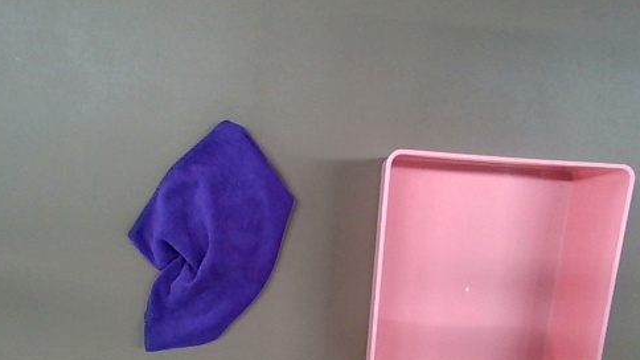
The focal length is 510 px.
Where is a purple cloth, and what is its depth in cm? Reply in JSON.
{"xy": [210, 226], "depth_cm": 56.4}
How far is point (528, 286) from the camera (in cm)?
60.7
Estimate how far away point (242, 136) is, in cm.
55.8
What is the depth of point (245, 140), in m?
0.559
